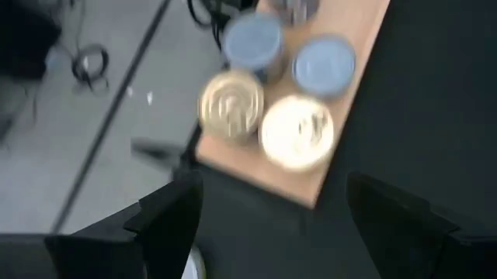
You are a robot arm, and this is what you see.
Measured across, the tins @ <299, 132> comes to 82 millimetres.
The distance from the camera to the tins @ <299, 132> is 281 millimetres.
